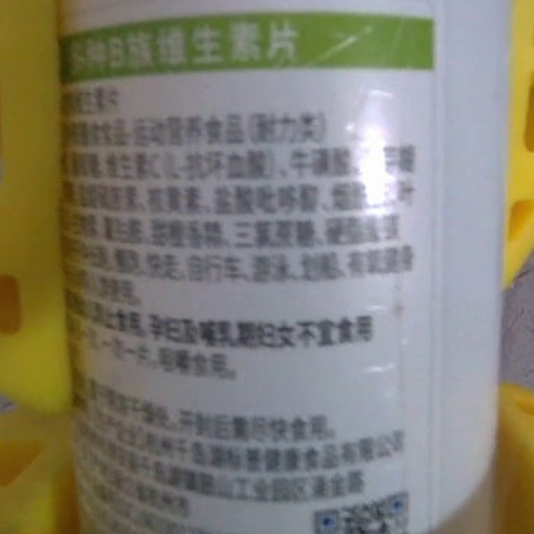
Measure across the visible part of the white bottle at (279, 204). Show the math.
Physical size ≈ 4.1 cm
Endpoints: (64, 204), (502, 204)
Apparent size = 502 - 64 = 438 px
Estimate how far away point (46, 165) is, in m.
0.05
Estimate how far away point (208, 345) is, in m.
0.04
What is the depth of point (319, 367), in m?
0.04
